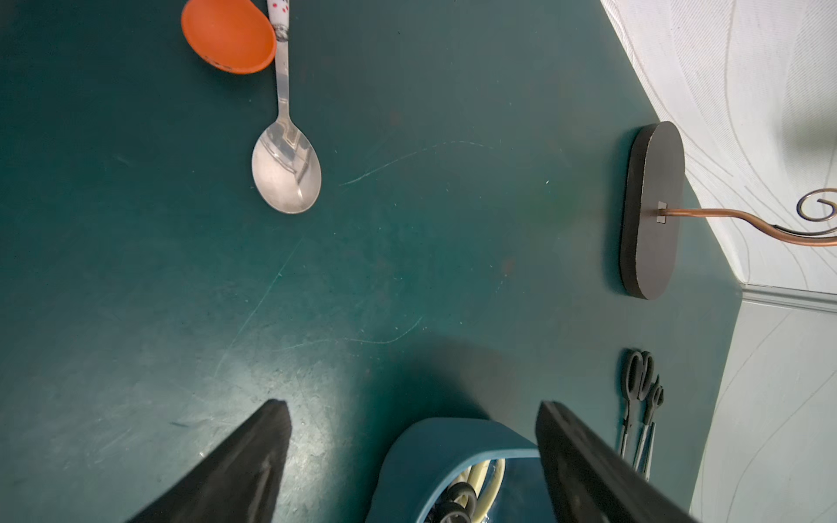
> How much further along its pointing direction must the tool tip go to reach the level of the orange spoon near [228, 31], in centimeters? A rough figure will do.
12 centimeters
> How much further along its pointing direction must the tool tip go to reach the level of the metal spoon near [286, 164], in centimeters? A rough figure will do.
10 centimeters
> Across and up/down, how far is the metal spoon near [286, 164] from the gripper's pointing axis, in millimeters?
Left 69 millimeters, up 58 millimeters
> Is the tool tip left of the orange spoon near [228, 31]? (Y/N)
N
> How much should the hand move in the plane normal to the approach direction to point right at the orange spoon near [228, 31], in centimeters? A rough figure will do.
Left 9 centimeters, up 12 centimeters
